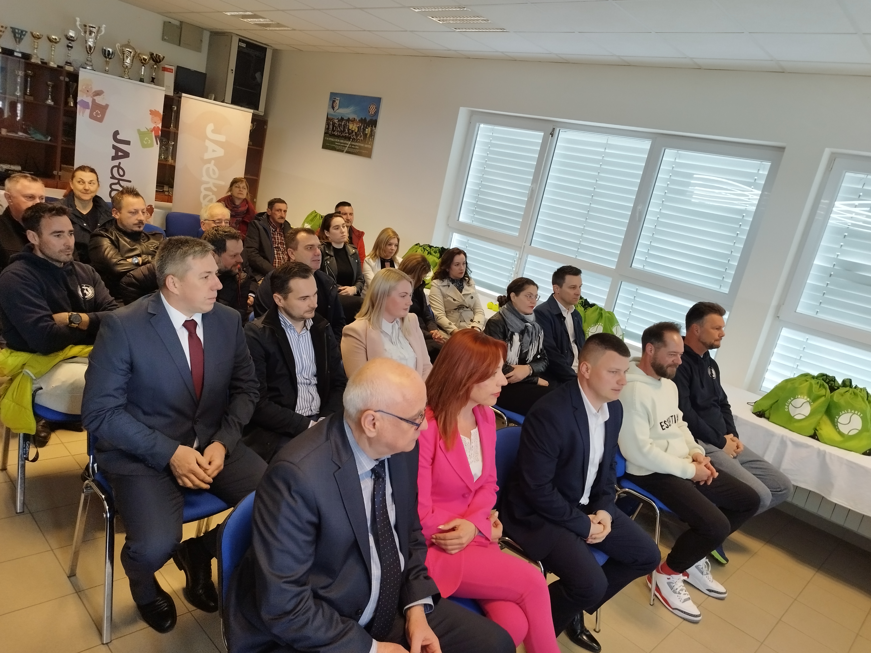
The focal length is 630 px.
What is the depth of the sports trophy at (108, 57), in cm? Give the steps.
Edge pixels: (107, 46), (107, 73)
Real size ≈ 30.6 cm
Size in the image = 73 - 46 = 27 px
Distance = focal length · real size / size in the image = 630 · 30.6 / 27 = 714.0 cm
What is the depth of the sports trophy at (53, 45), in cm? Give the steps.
Edge pixels: (54, 35), (49, 65)
Real size ≈ 34.0 cm
Size in the image = √((54 - 49)² + (65 - 35)²) = 30 px
Distance = focal length · real size / size in the image = 630 · 34.0 / 30 = 714.0 cm
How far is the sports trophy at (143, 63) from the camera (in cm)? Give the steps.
Edge pixels: (142, 52), (143, 82)
Real size ≈ 36.5 cm
Size in the image = √((143 - 142)² + (82 - 52)²) = 30 px
Distance = focal length · real size / size in the image = 630 · 36.5 / 30 = 766.5 cm
